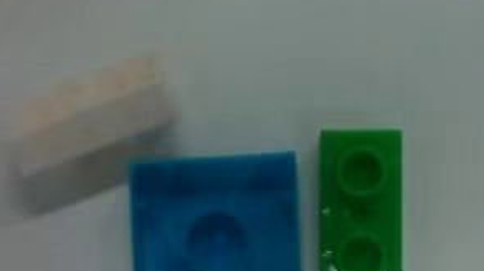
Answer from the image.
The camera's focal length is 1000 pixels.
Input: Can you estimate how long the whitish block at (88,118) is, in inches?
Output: ~1.2 in
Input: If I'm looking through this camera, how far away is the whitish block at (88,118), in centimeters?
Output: ~18.6 cm
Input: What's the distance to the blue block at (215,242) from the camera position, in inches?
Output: ~7.5 in
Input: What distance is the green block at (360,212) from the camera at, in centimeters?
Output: ~18.7 cm
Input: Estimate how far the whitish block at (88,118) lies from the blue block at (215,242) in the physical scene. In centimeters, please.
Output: ~3.3 cm
